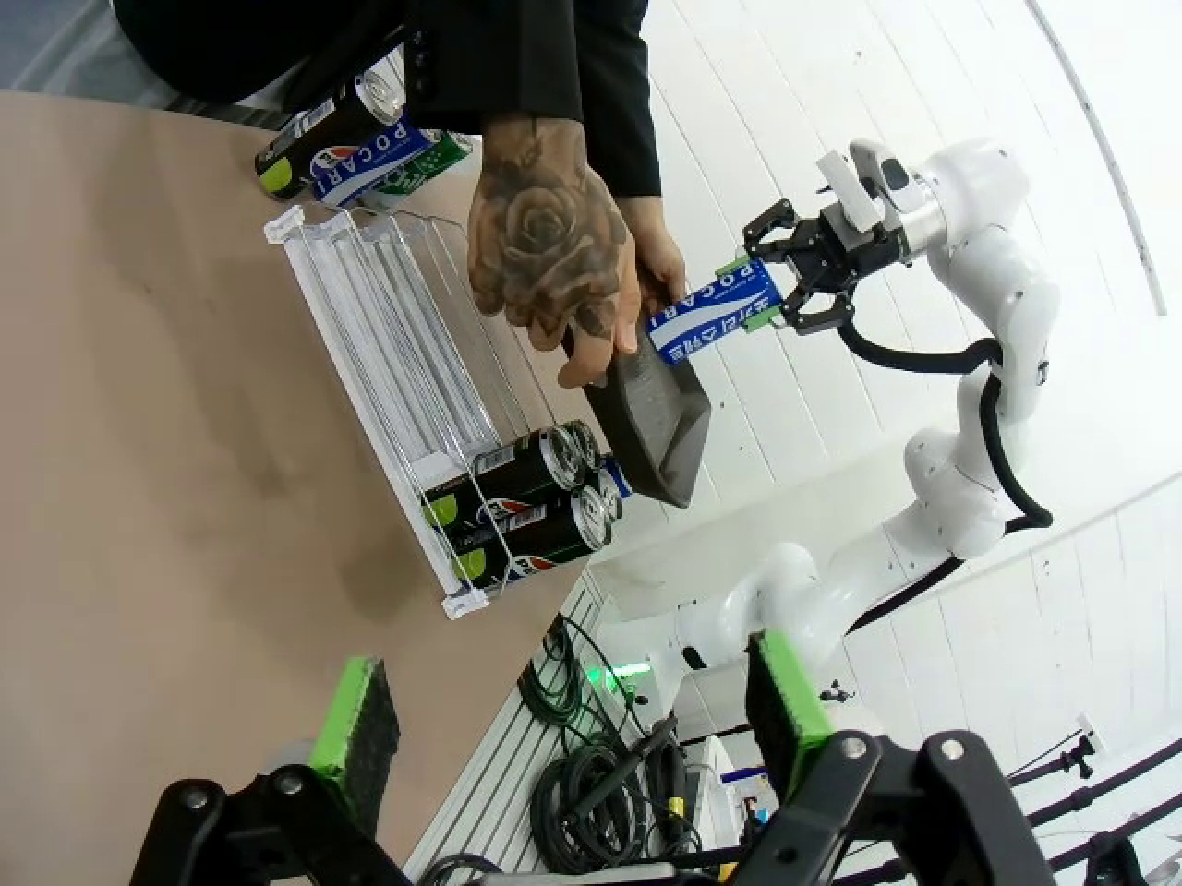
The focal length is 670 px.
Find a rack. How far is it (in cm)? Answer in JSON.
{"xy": [388, 296], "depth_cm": 64.5}
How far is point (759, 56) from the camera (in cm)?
172.3
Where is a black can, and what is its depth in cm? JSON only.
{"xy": [523, 475], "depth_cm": 52.6}
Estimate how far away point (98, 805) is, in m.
0.227
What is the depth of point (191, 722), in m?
0.300
